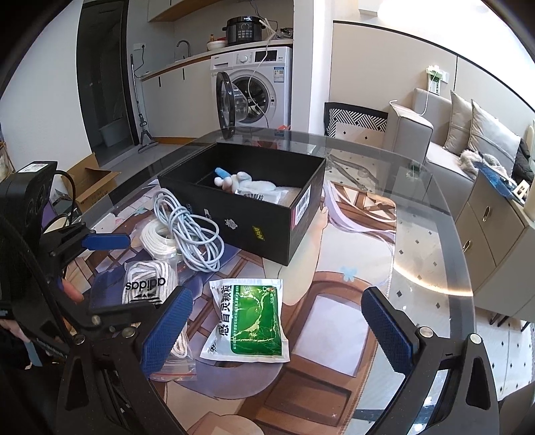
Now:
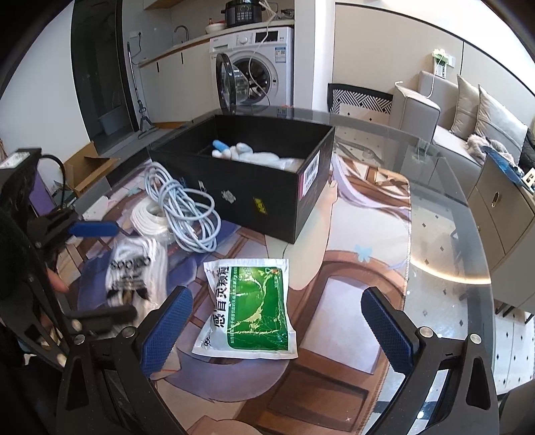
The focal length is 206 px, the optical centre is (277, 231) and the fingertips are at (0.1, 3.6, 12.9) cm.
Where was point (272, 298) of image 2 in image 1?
[269, 312]
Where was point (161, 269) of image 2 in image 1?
[172, 287]
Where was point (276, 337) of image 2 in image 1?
[272, 344]
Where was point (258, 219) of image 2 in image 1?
[256, 244]
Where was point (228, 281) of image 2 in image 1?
[231, 297]
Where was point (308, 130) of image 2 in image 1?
[302, 160]
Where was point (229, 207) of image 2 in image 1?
[231, 233]
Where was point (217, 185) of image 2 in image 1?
[221, 214]
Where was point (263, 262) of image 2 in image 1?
[261, 282]
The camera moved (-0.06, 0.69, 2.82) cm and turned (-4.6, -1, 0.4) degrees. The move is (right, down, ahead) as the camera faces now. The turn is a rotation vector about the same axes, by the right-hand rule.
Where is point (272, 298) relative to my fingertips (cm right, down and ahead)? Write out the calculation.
In image 1: (269, 312)
Lens distortion: small
With the camera's turn undone = (269, 312) rotated by (4.6, 1, -0.4) degrees = (273, 293)
Disparity in y = 293 - 298 = -5 px, too small to triangulate
Depth ≈ 14.1 cm
Right of the camera = (x - centre x) × depth / focal length = (272 - 277) × 14.1 / 206 = -0.3 cm
Down from the camera = (y - centre y) × depth / focal length = (298 - 231) × 14.1 / 206 = 4.6 cm
From the fingertips = (right, down, depth) - fingertips = (-0.3, 4.6, 14.1) - (0.1, 3.6, 12.9) = (-0.4, 1.0, 1.2) cm
Between the fingers? maybe
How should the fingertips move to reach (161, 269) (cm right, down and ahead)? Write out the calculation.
In image 1: (172, 287)
Lens distortion: noticeable, but triangulation still works here
With the camera's turn undone = (172, 287) rotated by (4.6, 1, -0.4) degrees = (179, 270)
Disparity in x = 179 - 161 = 18 px
Pixels from centre = 179 - 277 = -98 px
Depth = (focal length × move right - pixels from centre × move ahead) / disparity = (206 × (-0.06) - (-98) × 2.82) / 18 = (-12.36 - (-276.36)) / 18 = 264 / 18 = 14.7 cm
Right of the camera ≈ -9.5 cm
Down from the camera ≈ 3.1 cm
From the fingertips = (right, down, depth) - fingertips = (-9.5, 3.1, 14.7) - (0.1, 3.6, 12.9) = (-9.6, -0.5, 1.8) cm
Between the fingers? no
